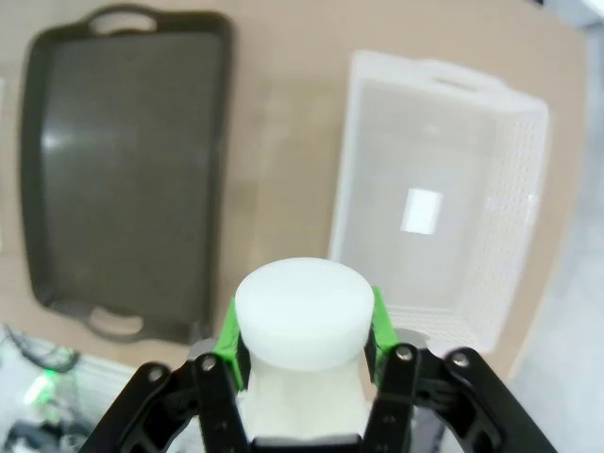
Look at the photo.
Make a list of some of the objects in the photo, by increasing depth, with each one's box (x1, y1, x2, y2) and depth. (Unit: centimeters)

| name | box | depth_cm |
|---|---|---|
| dark brown serving tray | [21, 5, 232, 343] | 34.2 |
| white plastic basket | [329, 51, 548, 355] | 36.8 |
| white paper piece | [400, 188, 443, 235] | 38.2 |

